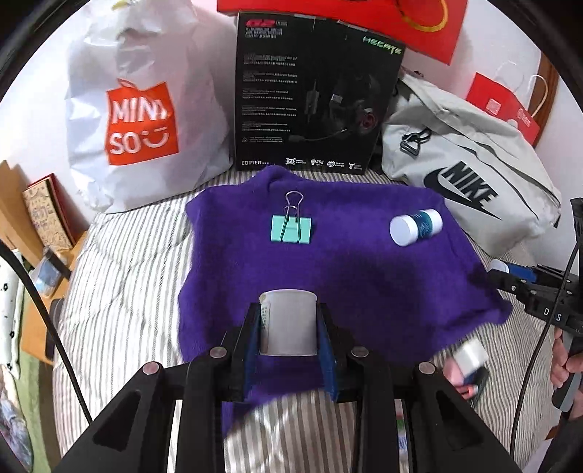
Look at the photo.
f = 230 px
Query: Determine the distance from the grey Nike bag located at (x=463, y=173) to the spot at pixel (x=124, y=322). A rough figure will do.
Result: 0.47 metres.
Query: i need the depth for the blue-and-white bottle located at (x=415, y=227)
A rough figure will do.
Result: 0.24 metres.
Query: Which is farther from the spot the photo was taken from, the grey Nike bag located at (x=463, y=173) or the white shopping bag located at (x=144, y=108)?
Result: The grey Nike bag.
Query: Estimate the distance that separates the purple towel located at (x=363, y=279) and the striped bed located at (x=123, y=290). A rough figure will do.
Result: 0.26 metres.
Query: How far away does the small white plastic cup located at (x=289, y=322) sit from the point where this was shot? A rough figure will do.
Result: 0.10 metres.
